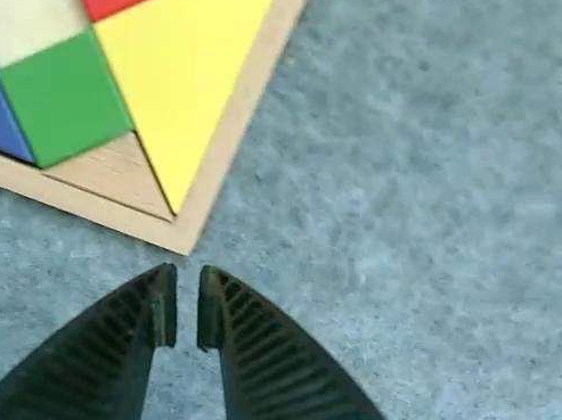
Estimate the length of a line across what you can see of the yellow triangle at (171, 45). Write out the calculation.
Actual size ≈ 4.5 cm
Endpoints: (108, 17), (239, 75)
Apparent size = √((239 − 108)² + (75 − 17)²) = 143 px
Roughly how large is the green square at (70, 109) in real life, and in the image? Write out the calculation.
Actual size ≈ 3.4 cm
Endpoints: (44, 50), (88, 148)
Apparent size = √((88 − 44)² + (148 − 50)²) = 107 px
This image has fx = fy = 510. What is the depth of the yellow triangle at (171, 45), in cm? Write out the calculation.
Depth = focal length × actual size ÷ apparent size = 510 × 4.5 ÷ 143 = 16.0 cm
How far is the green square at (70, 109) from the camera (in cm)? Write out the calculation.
Depth = focal length × actual size ÷ apparent size = 510 × 3.4 ÷ 107 = 16.2 cm
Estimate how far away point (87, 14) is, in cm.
16.8
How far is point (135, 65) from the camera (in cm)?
16.4
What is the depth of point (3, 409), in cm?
7.9
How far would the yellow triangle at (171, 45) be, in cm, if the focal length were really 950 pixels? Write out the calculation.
Depth = focal length × actual size ÷ apparent size = 950 × 4.5 ÷ 143 = 29.9 cm
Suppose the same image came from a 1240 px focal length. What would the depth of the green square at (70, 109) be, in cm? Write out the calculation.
Depth = focal length × actual size ÷ apparent size = 1240 × 3.4 ÷ 107 = 39.4 cm
